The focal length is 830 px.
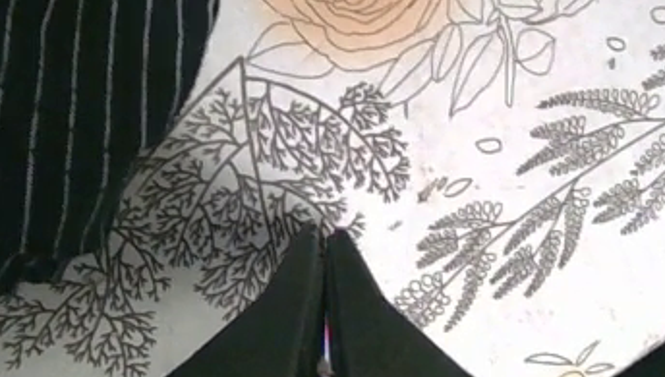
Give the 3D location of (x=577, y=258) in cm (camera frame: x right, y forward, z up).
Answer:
(5.1, 17.5, -1.4)

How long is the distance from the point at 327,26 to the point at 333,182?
0.094ft

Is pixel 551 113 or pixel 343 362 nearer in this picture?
pixel 343 362

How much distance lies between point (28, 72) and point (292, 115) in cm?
4.5

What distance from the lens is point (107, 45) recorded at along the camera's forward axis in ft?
0.438

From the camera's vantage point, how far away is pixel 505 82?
0.527ft

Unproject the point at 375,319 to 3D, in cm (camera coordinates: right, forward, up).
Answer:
(0.5, 10.2, -1.6)

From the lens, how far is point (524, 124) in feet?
0.539

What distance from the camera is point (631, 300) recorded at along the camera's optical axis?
7.15 inches

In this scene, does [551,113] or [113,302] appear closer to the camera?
[113,302]

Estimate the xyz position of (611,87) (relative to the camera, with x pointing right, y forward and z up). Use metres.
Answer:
(0.057, 0.169, 0.021)

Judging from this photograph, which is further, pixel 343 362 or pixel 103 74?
pixel 103 74

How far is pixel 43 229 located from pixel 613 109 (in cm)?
11.3

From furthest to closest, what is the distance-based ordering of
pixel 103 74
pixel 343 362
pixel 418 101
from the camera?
pixel 418 101
pixel 103 74
pixel 343 362

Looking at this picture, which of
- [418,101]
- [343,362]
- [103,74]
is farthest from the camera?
[418,101]

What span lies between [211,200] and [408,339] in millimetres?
60

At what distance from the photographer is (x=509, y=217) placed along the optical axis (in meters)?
0.167

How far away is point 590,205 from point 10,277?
11.3 cm

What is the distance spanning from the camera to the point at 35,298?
140 mm

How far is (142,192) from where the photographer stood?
14.2 cm

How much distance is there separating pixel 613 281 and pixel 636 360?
2.1 centimetres

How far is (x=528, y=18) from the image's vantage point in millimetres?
160

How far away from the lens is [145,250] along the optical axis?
0.473 feet
